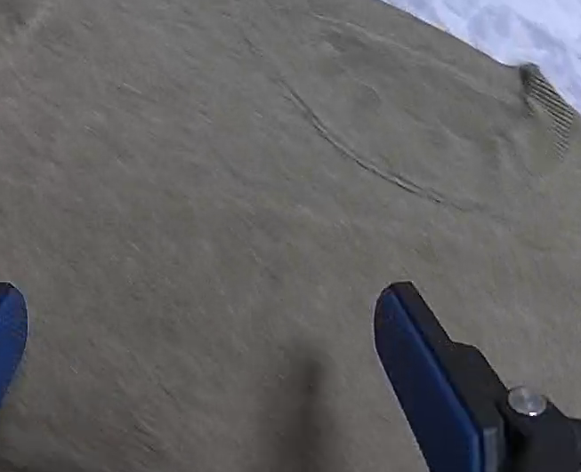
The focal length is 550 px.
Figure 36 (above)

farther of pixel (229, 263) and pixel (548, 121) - pixel (548, 121)
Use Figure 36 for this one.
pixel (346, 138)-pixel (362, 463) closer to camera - pixel (362, 463)
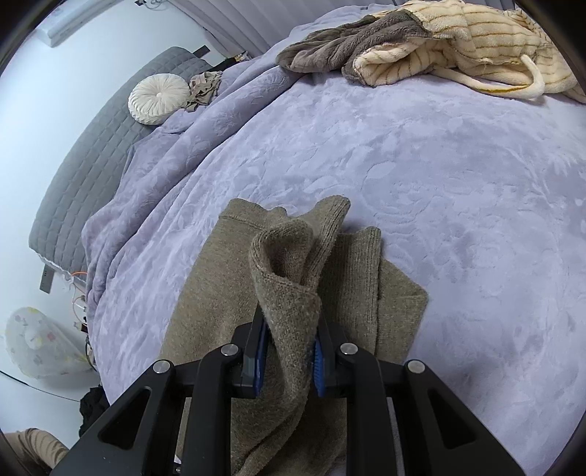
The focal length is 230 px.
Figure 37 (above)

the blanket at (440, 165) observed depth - 14.9 cm
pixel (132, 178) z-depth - 82.1 cm
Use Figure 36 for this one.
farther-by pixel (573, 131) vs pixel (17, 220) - 11.2 cm
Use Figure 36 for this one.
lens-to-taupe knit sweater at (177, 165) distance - 17.1 cm
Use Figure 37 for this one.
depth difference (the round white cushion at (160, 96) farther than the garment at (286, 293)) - 78.8 cm
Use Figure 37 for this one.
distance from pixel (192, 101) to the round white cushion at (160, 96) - 29.5 cm
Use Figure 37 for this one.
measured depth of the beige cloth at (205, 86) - 86.6 cm
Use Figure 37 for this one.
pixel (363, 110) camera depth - 23.5 cm
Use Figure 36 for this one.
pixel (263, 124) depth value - 18.9 cm
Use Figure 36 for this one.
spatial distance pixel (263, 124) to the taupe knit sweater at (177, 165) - 3.7 cm
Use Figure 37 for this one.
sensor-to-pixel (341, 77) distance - 31.2 cm
